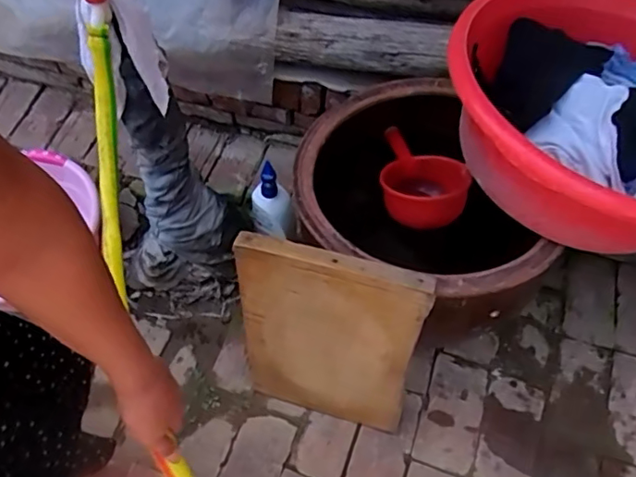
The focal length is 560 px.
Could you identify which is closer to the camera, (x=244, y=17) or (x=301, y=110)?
(x=244, y=17)

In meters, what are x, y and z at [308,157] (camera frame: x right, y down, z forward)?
(-0.018, -0.153, 1.047)

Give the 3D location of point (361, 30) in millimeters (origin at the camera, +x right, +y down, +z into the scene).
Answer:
(99, -470, 1256)

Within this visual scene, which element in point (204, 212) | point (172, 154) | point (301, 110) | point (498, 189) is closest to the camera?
point (498, 189)

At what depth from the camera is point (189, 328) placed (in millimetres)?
1331

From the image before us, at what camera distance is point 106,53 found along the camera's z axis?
736 millimetres

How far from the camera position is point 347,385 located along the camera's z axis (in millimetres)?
1084

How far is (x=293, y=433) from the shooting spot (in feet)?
3.92

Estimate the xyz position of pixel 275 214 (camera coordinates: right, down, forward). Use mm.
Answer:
(-96, -54, 1235)

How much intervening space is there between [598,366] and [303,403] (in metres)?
0.68

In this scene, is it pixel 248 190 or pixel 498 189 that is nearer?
pixel 498 189

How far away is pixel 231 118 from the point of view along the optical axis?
1659 millimetres

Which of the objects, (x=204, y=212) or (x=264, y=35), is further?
(x=264, y=35)

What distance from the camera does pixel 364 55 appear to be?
1261 mm

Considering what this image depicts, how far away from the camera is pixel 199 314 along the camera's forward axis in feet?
4.39

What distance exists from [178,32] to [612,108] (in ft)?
3.21

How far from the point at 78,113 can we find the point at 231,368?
100.9 centimetres

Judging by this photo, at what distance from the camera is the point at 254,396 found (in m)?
1.23

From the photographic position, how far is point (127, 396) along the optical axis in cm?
54.8

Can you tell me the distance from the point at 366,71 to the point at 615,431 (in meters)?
0.96

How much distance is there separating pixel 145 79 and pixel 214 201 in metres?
0.41

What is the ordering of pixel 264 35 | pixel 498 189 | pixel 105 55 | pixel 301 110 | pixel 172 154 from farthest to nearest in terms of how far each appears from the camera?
pixel 301 110 > pixel 264 35 > pixel 172 154 > pixel 498 189 > pixel 105 55

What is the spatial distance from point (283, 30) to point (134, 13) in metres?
0.59
